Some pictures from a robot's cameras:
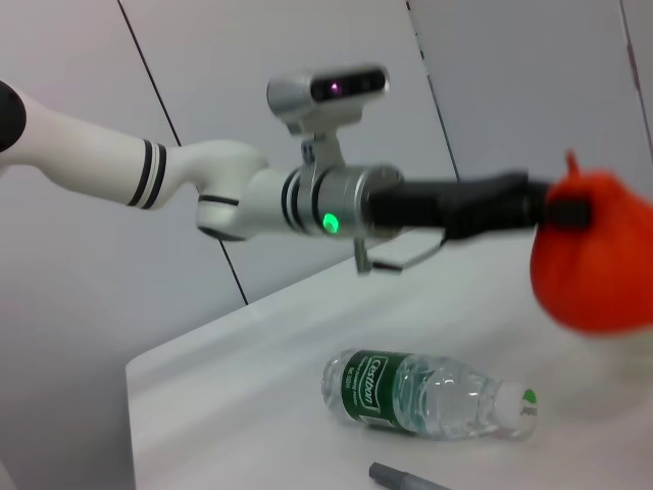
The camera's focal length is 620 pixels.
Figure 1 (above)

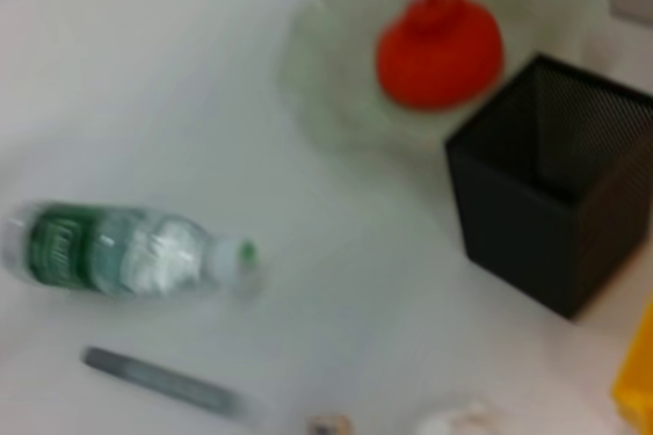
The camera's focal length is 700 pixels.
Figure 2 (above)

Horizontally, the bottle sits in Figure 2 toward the left.
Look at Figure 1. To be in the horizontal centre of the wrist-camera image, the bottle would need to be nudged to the left.
